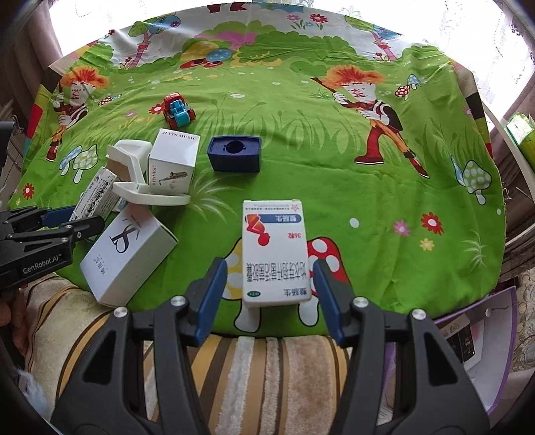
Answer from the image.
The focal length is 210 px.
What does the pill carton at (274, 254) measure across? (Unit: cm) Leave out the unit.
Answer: 4.1
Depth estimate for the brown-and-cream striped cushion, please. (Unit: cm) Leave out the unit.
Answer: 9.1
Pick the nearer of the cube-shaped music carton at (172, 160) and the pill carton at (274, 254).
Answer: pill carton
